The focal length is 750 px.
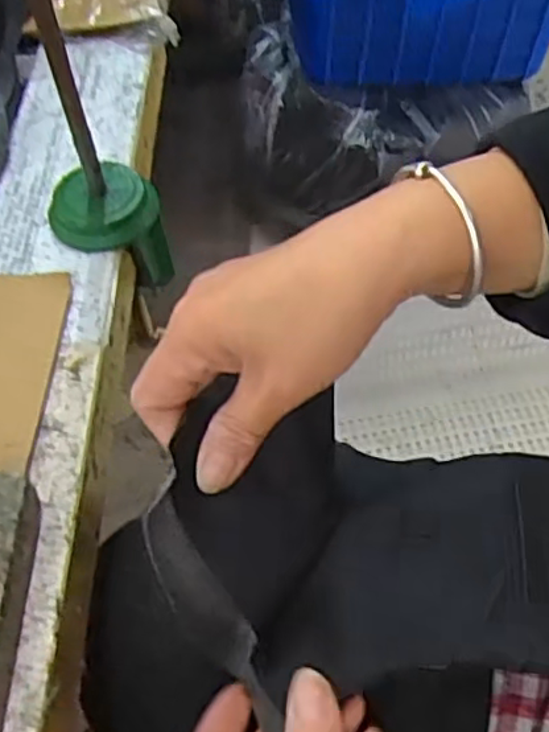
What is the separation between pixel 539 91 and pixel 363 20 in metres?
0.662

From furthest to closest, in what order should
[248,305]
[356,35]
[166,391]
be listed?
[356,35] > [166,391] > [248,305]

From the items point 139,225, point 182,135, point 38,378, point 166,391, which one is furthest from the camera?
point 182,135

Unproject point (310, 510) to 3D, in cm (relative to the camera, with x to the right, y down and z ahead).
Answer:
(1.7, 6.4, 33.9)

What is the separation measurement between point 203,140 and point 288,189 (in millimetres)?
492

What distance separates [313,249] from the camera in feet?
0.919

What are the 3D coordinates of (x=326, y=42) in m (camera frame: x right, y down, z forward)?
(0.082, -0.509, 1.162)

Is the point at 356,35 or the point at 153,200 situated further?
the point at 356,35

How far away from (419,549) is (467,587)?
0.086ft

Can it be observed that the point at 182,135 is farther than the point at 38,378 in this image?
Yes

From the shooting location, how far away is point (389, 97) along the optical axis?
1211 millimetres

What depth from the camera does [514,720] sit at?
0.351m

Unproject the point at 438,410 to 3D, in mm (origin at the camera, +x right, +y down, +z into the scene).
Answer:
(260, 69, 1180)

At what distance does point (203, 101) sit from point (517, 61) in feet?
2.399

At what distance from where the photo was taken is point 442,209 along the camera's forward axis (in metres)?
0.284

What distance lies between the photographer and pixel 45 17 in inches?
13.41

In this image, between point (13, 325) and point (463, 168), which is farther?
point (13, 325)

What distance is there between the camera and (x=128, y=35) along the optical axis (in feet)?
1.791

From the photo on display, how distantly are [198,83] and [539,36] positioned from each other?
2.505 ft

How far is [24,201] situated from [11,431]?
0.533 ft

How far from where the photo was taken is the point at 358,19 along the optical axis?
1131 mm

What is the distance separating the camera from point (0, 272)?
16.71 inches

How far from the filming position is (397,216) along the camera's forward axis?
0.281 metres
